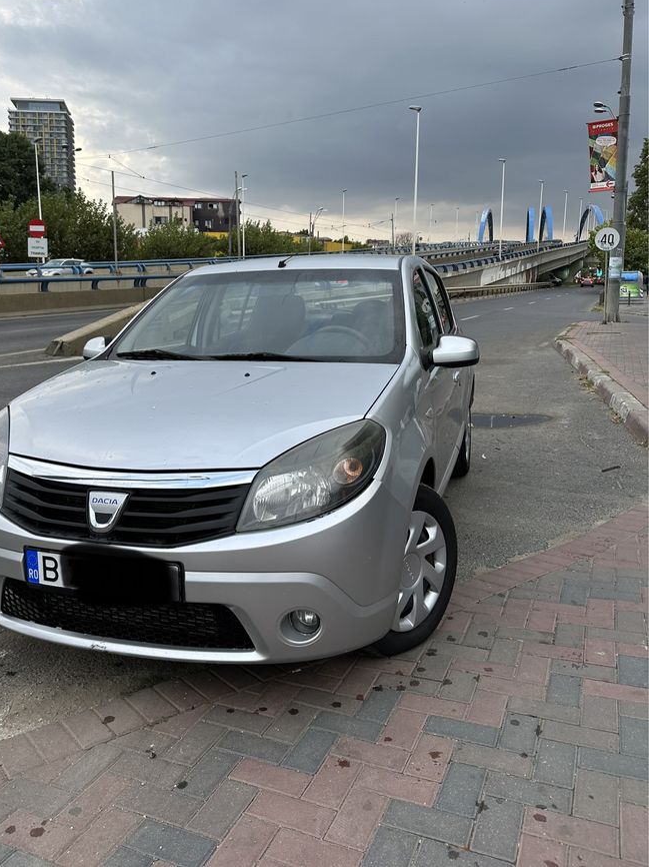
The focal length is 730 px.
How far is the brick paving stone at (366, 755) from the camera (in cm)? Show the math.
Opposite edges: (333, 753), (408, 756)
Real span ≈ 25.0 cm
Span in pixels = √((408 - 333)² + (756 - 753)²) = 75 px
Depth = focal length · real span / span in pixels = 730 · 25.0 / 75 = 243.3 cm
